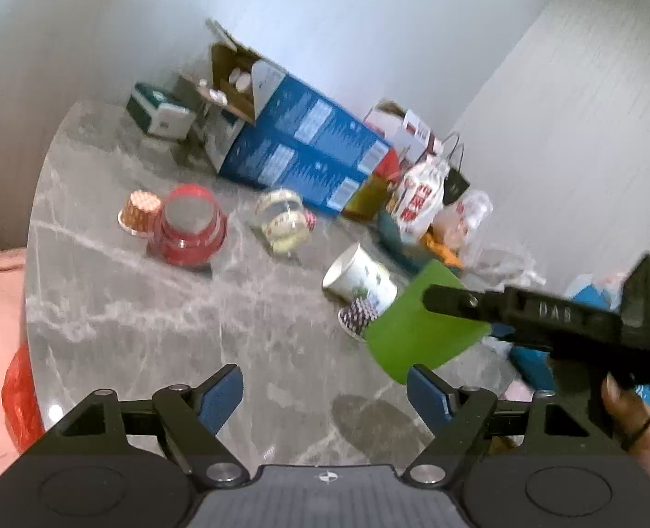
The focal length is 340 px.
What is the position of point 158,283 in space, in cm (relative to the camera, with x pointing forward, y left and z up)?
(27.9, 14.7, -1.6)

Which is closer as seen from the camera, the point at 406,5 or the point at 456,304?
the point at 456,304

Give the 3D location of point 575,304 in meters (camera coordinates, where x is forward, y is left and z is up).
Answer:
(0.152, -0.137, -0.019)

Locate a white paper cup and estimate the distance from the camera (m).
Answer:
[362,278], 0.430 m

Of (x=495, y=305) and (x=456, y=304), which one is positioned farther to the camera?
(x=456, y=304)

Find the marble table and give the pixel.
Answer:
[163, 333]

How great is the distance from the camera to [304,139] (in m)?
0.595

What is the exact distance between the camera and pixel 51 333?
0.173 meters

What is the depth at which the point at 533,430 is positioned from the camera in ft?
0.215

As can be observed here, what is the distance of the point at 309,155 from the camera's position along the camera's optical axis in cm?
62.6

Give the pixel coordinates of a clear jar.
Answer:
(283, 222)

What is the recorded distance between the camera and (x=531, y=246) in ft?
3.237

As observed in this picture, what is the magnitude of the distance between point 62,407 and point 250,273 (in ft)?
0.847

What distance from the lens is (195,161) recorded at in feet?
1.828

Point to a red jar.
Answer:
(188,227)

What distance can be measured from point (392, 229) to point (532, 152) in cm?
71.4

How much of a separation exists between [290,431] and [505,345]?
2.069 ft

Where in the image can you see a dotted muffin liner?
(357, 314)

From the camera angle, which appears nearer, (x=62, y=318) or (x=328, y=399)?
(x=62, y=318)

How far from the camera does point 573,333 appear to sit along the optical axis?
14.9cm

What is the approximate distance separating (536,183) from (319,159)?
2.653 feet

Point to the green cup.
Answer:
(417, 333)

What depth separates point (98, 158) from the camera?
0.375 meters
